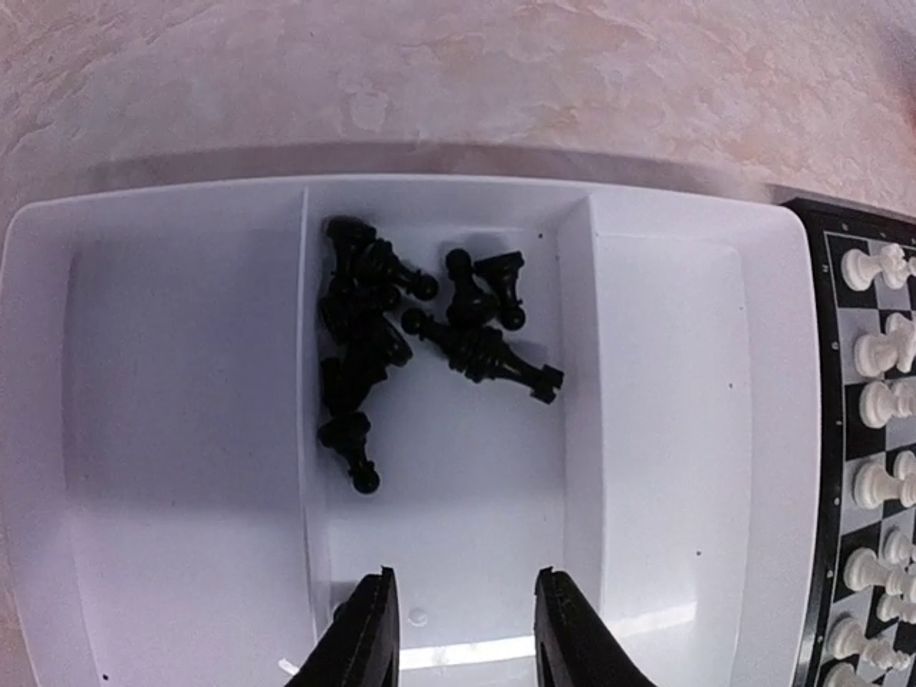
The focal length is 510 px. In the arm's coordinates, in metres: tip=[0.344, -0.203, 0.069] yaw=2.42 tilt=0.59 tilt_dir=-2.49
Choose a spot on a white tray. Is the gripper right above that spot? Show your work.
White tray: at (189, 540)
Going straight down, the gripper lands at: (439, 527)
Gap right in the picture ≈ -0.084 m
Gap up in the picture ≈ -0.007 m
Picture right, in the arm's axes = (cos(yaw), sin(yaw)) = (cos(2.42), sin(2.42)) = (-0.751, 0.661)
Picture up, in the arm's axes = (-sin(yaw), cos(yaw)) = (-0.661, -0.751)
Move = gap right × picture right + gap up × picture up = -0.084 × (-0.751, 0.661) + (-0.007) × (-0.661, -0.751) = (0.068, -0.050) m
New position = tip + move = (0.344, -0.203) + (0.068, -0.050) = (0.412, -0.253) m
Length of the move = √(0.068² + (-0.050)²) = 0.084 m
Lined up (within 0.02 m)? 0.084 ≥ 0.02, so no
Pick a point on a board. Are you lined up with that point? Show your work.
Board: at (850, 314)
Going straight down, the gripper lands at: (439, 527)
Gap right in the picture ≈ 0.170 m
Gap up in the picture ≈ 0.068 m
Picture right, in the arm's axes = (cos(yaw), sin(yaw)) = (cos(2.42), sin(2.42)) = (-0.751, 0.661)
Picture up, in the arm's axes = (-sin(yaw), cos(yaw)) = (-0.661, -0.751)
Move = gap right × picture right + gap up × picture up = 0.170 × (-0.751, 0.661) + 0.068 × (-0.661, -0.751) = (-0.173, 0.061) m
New position = tip + move = (0.344, -0.203) + (-0.173, 0.061) = (0.171, -0.142) m
Length of the move = √((-0.173)² + 0.061²) = 0.183 m
Lined up (within 0.02 m)? 0.183 ≥ 0.02, so no
